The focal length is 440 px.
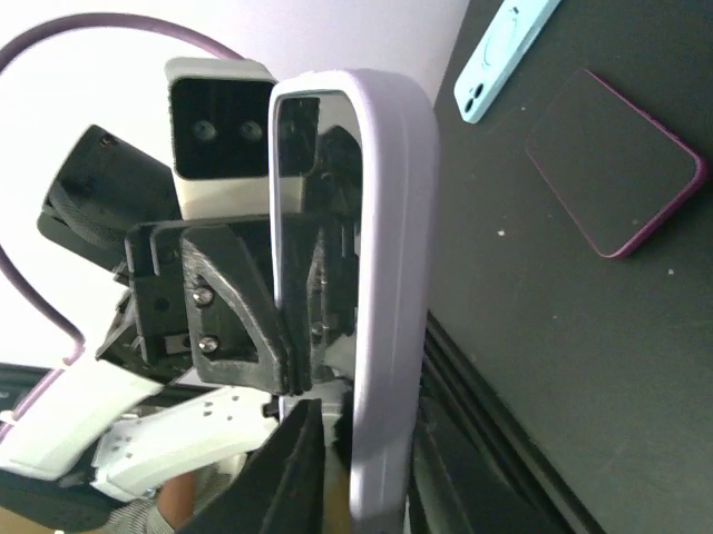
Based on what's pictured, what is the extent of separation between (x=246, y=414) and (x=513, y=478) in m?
0.21

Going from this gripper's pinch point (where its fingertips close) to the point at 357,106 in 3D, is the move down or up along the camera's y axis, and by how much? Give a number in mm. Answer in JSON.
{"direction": "up", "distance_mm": 61}

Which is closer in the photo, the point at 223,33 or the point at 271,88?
the point at 271,88

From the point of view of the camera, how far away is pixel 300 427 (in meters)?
0.08

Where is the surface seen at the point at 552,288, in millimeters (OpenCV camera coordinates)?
(142, 14, 308)

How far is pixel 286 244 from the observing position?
5.04 inches

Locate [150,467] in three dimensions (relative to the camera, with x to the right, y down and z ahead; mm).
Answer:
(-177, 175, 379)

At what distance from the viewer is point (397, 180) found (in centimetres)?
7.2

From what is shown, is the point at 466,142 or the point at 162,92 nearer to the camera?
the point at 466,142

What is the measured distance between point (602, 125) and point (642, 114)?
0.03 meters

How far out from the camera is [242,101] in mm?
166

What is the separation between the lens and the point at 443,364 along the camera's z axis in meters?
0.42

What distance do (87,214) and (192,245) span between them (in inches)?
4.11

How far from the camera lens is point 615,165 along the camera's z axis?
0.875ft

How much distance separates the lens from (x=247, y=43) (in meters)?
0.56

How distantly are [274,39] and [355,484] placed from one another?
0.59 meters

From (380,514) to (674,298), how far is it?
8.53 inches

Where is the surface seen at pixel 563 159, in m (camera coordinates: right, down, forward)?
(0.152, -0.078, 0.312)

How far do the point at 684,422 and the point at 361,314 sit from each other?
0.22m

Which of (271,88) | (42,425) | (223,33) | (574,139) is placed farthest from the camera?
(223,33)

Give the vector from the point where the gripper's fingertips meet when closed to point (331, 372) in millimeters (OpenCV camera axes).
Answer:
(-8, -5, 23)

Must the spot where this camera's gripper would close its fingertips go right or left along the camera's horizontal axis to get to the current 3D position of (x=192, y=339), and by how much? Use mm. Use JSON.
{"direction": "left", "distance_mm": 68}

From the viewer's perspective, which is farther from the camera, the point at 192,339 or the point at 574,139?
the point at 574,139

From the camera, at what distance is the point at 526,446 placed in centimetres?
30.1

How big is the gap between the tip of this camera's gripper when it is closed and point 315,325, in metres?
0.04

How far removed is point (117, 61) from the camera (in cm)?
53.0

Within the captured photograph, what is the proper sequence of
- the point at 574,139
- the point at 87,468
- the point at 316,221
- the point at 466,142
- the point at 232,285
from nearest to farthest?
the point at 316,221 < the point at 232,285 < the point at 574,139 < the point at 87,468 < the point at 466,142
